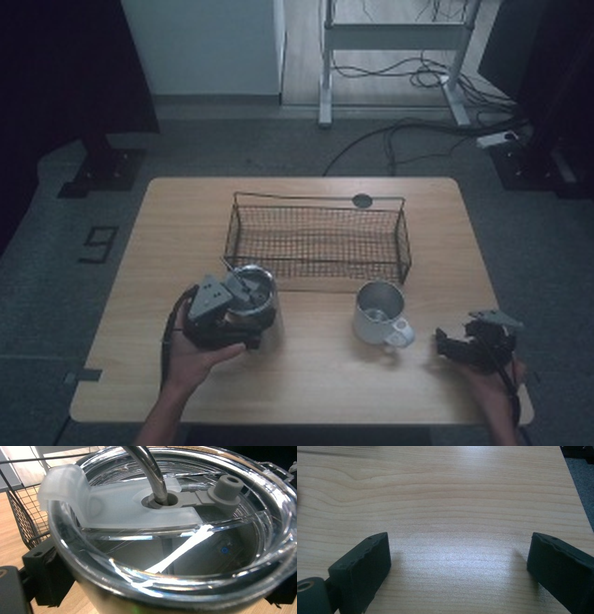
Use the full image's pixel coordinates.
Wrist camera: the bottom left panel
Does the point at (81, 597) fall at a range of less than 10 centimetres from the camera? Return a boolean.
False

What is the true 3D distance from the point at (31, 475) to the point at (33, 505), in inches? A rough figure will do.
73

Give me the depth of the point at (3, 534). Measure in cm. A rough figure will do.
29

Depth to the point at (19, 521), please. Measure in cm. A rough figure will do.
21

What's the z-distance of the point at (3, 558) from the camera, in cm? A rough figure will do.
25

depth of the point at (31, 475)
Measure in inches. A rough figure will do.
68

